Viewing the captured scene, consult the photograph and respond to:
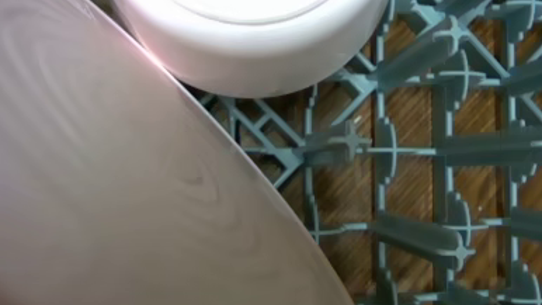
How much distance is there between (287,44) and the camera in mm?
144

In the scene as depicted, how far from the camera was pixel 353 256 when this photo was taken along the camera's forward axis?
0.230m

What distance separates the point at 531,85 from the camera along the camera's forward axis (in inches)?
8.56

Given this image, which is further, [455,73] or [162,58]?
[455,73]

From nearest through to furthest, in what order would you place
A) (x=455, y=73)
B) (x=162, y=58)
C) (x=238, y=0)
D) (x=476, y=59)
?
(x=238, y=0) < (x=162, y=58) < (x=455, y=73) < (x=476, y=59)

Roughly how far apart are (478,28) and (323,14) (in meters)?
0.141

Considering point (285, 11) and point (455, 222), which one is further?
point (455, 222)

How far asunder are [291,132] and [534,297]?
14.7 cm

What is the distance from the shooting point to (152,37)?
0.514ft

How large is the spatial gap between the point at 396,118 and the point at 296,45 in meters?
0.112

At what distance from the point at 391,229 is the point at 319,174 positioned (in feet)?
0.166

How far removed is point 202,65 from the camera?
6.26 inches

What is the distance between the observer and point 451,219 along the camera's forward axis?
22.4 centimetres

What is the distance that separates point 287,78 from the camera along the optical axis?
0.167 metres

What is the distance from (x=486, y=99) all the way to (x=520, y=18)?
0.045 metres

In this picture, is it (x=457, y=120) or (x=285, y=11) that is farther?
(x=457, y=120)

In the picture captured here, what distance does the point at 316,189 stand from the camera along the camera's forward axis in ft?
0.762

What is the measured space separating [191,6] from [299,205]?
119 mm

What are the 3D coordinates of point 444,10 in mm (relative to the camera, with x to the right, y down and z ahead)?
(89, -72, 227)

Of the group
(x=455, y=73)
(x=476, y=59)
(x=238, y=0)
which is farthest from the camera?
(x=476, y=59)

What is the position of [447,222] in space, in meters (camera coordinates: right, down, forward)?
(0.090, 0.036, 0.227)

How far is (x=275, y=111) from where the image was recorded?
0.224m

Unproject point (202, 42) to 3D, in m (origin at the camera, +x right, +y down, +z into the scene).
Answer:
(-0.021, -0.034, 0.145)
